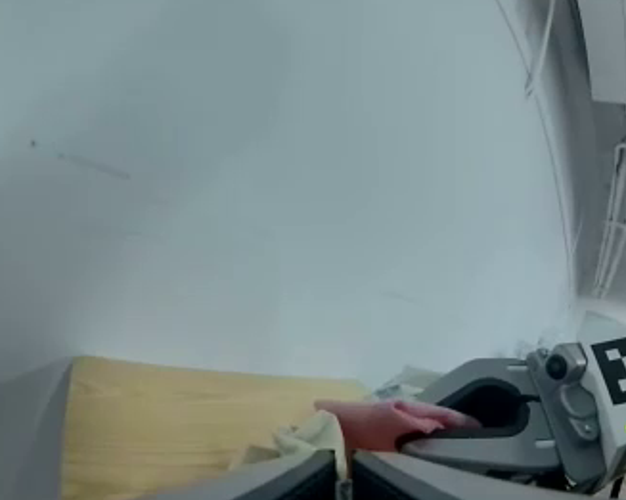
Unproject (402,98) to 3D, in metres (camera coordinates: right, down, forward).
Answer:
(0.197, -0.354, 0.624)

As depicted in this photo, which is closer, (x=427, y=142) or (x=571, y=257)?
(x=427, y=142)

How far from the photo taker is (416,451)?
0.141 meters

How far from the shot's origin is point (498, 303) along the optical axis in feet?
4.024

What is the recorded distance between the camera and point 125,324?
373 mm

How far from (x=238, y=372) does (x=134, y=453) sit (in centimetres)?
28.3

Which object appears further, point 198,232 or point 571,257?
point 571,257

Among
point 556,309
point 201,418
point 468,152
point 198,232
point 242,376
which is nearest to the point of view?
point 201,418

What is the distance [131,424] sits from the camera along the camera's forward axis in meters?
0.247

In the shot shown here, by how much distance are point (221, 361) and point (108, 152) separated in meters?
0.362

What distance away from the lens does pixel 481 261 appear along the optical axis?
1.010 m

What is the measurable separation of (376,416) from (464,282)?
954 mm

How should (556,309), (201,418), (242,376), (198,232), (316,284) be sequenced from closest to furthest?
1. (201,418)
2. (198,232)
3. (242,376)
4. (316,284)
5. (556,309)

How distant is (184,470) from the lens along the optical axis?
213 millimetres

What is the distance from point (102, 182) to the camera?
339 mm

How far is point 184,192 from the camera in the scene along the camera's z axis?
404 millimetres

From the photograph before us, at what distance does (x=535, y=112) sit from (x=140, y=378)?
177.7cm

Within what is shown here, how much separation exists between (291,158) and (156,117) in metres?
0.218

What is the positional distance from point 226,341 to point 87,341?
0.716ft

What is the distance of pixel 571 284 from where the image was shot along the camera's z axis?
108.87 inches

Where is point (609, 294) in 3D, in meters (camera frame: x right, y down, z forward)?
(5.301, 0.531, 3.598)

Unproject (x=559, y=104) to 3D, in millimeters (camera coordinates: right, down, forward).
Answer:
(1527, -1022, 1423)
